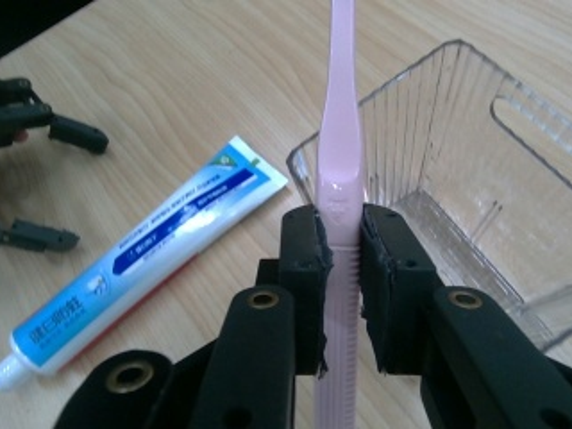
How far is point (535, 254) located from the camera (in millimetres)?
191

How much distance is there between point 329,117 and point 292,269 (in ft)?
0.120

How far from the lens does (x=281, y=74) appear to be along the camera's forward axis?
12.83 inches

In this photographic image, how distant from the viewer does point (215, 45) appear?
35.7 centimetres

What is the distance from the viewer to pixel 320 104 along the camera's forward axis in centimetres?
30.4

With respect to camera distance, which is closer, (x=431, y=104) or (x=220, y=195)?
(x=431, y=104)

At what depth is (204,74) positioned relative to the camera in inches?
13.54

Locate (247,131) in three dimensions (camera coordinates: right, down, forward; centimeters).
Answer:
(-3.0, -6.5, 30.7)

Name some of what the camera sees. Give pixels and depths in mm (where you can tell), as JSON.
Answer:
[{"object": "clear bin", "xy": [497, 206]}, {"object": "pink toothbrush", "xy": [340, 152], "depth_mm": 87}]

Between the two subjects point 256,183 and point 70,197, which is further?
point 70,197

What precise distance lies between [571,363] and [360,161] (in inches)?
7.75

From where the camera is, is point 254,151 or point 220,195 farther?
point 254,151

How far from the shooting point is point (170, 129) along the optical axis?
0.324 metres

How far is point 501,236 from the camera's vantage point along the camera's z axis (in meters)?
0.209

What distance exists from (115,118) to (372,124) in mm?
254

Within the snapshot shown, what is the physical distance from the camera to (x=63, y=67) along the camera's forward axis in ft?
1.269

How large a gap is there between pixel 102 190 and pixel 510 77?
28.6 centimetres

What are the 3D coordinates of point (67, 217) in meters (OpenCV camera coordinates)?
(-0.169, 0.002, 0.307)
